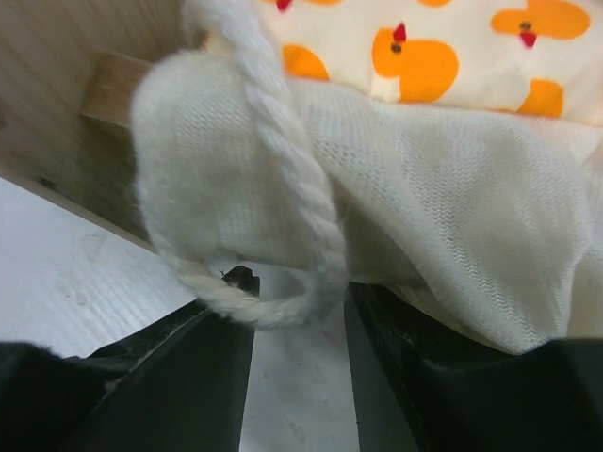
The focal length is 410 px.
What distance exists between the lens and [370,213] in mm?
67

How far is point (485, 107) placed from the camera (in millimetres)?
66

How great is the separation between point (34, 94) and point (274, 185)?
0.153 feet

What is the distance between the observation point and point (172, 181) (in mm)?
68

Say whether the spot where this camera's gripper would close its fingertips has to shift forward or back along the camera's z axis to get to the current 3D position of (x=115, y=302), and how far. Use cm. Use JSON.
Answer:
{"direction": "forward", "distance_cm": 3.2}

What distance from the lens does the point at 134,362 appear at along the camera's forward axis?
65 mm

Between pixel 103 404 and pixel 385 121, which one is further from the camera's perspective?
pixel 385 121

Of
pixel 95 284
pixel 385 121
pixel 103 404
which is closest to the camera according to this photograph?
pixel 103 404

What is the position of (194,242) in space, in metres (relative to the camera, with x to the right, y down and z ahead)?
(-0.020, 0.003, 0.077)

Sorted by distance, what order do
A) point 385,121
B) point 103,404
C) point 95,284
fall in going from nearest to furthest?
1. point 103,404
2. point 385,121
3. point 95,284

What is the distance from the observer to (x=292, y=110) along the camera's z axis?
62 millimetres

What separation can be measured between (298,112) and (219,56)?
0.01m

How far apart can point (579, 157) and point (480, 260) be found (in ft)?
0.07

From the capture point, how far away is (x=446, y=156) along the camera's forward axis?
0.07m

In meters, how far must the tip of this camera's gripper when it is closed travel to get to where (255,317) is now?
0.06

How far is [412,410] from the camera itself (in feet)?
0.20

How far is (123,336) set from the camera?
17.9 centimetres

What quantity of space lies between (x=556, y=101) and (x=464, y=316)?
3.8 centimetres

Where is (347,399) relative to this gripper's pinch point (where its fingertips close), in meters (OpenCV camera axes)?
(0.020, 0.057, 0.026)

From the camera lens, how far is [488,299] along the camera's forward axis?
6.4 centimetres

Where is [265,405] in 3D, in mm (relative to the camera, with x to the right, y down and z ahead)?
(-15, 77, 174)

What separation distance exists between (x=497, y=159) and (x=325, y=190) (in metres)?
0.03

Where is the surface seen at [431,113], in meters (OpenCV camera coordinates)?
(0.021, -0.018, 0.066)

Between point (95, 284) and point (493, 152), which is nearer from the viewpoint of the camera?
point (493, 152)

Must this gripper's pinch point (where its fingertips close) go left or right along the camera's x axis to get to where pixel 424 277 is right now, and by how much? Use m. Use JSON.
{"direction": "right", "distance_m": 0.021}

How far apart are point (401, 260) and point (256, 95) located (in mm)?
37

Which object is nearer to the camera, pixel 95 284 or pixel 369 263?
pixel 369 263
